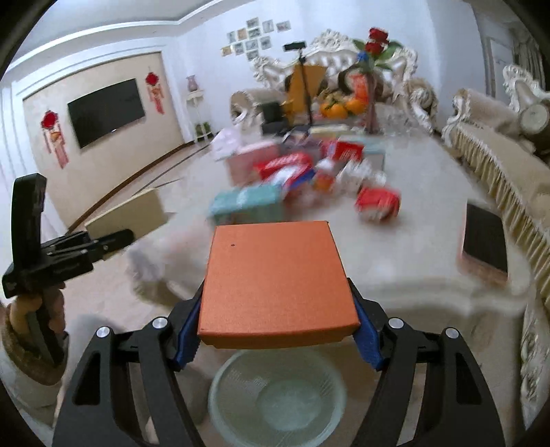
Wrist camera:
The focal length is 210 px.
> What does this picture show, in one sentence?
It shows a black gripper holding a flat orange-brown object in front of a cluttered table in a living room with ornate sofas.
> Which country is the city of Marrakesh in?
Morocco
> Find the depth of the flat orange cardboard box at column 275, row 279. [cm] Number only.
10.1
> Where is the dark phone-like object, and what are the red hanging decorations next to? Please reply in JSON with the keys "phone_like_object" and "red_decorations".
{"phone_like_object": "on the table", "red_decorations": "next to the wall-mounted TV"}
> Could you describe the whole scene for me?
A gripper with two black jaws is holding an orange-brown, flat box-like object in a bright living room. Behind it is a long pale table crowded with colourful packages, fruit and a red flower, with ornate cream sofas around it. A dark TV hangs on the far wall between red hanging decorations, and a hand holding another black device with a flat tan item reaches in from the left.
